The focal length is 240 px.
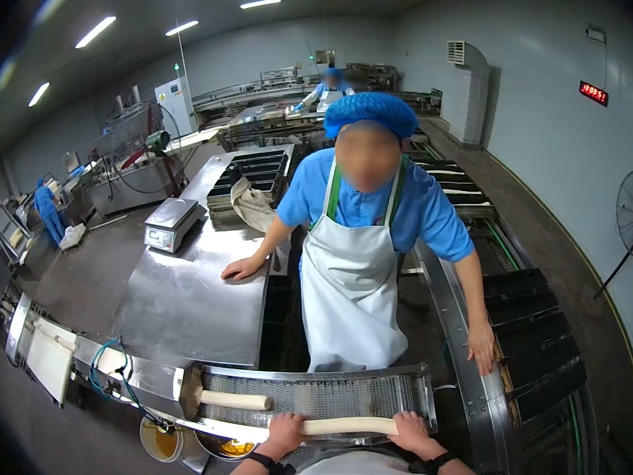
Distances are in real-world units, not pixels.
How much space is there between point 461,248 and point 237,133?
3.074 m

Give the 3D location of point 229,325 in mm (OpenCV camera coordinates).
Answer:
(-316, 309, 789)

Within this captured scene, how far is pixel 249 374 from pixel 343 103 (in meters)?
0.788

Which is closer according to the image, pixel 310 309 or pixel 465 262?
pixel 465 262

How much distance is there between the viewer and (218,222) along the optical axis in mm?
1270

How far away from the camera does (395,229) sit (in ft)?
2.310

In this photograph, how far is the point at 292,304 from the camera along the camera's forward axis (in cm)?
120.7

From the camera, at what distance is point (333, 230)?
71.7cm

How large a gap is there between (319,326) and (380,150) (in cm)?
65.7

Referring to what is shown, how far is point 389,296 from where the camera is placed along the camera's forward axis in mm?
908

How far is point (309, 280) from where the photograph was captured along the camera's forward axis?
0.928m

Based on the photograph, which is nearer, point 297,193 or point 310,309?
point 297,193

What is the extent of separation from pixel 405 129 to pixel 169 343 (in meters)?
1.036

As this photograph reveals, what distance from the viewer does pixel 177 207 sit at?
1.155 m

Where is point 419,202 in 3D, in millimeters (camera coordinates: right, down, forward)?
(290, -102, 645)

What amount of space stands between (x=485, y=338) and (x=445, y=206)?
416 mm

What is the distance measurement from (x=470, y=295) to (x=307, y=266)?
23.82 inches

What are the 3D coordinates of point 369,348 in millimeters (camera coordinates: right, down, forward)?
(190, 407, 810)

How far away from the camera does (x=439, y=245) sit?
0.683 metres

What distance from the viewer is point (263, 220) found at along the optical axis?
1.144 metres
